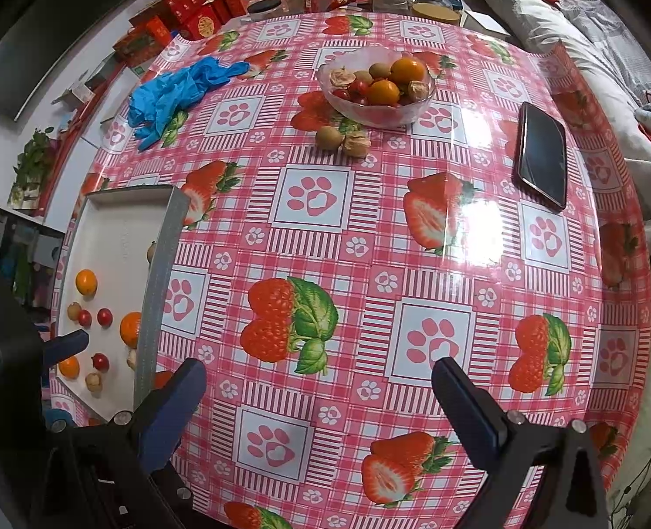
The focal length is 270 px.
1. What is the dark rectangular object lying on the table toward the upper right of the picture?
It is a smartphone.
2. 50 cm: is the spot at (297, 174) farther than that from the camera? Answer yes or no.
no
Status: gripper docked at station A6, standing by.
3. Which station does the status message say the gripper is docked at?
Station A6
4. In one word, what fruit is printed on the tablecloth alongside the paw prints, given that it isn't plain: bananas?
Strawberries
5. Distance between the spot at (297, 174) and the point seen at (329, 138) please
Report lengths in centimeters. Round it.
5
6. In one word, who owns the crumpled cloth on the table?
Unknown
